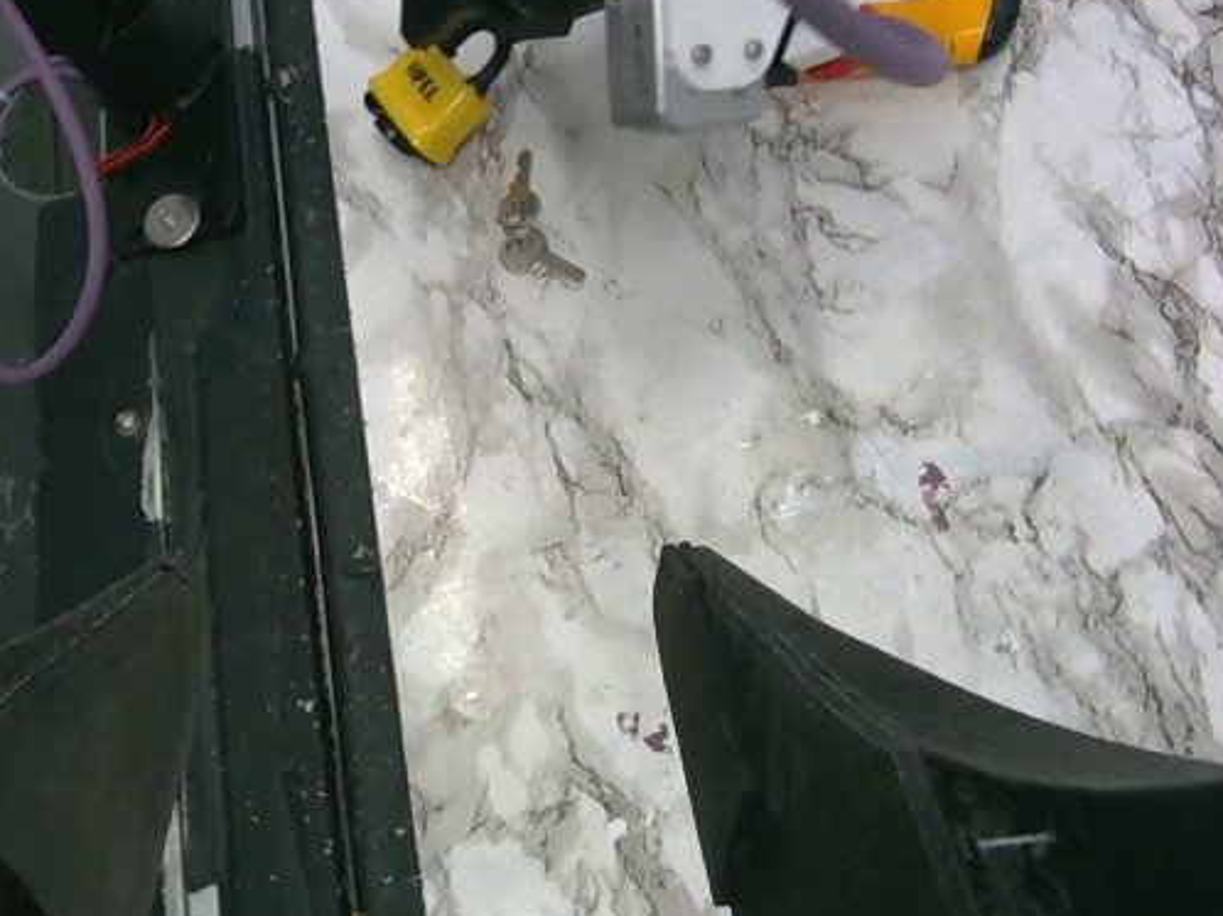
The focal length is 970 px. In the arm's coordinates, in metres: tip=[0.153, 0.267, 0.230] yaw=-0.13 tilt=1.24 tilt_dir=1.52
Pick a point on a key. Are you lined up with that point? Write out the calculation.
Key: at (524, 254)
Where the gripper would land if it went straight down: (595, 704)
Gap right in the image ≈ -0.020 m
Gap up in the image ≈ 0.188 m
Image right, in the arm's axes = (cos(yaw), sin(yaw)) = (cos(-0.13), sin(-0.13)) = (0.992, -0.130)
Image up, in the arm's axes = (-sin(yaw), cos(yaw)) = (0.130, 0.992)
Move = gap right × image right + gap up × image up = -0.020 × (0.992, -0.130) + 0.188 × (0.130, 0.992) = (0.005, 0.189) m
Goal = tip + move = (0.153, 0.267) + (0.005, 0.189) = (0.158, 0.456) m
Distance to move = √(0.005² + 0.189²) = 0.189 m
Lined up (within 0.02 m)? 0.189 ≥ 0.02, so no
